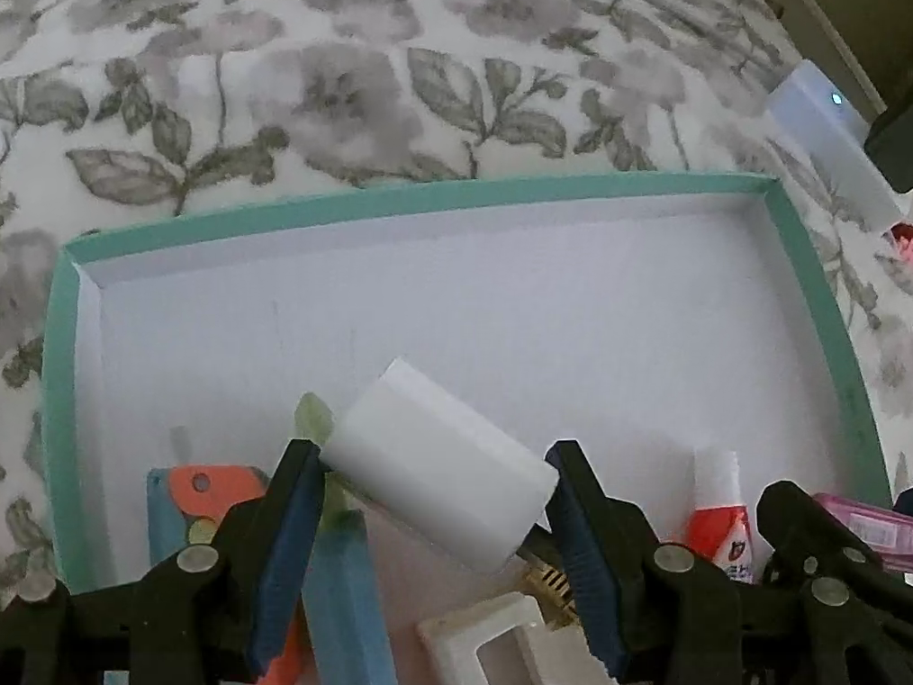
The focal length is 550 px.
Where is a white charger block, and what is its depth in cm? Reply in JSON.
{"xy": [441, 479], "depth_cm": 9.9}
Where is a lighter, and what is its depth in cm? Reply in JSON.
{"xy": [873, 528], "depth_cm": 13.0}
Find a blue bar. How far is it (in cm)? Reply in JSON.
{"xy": [356, 632], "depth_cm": 11.3}
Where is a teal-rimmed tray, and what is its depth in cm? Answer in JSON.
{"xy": [432, 195], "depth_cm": 18.2}
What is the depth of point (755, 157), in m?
0.256
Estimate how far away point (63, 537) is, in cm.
12.1
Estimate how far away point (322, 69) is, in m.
0.216
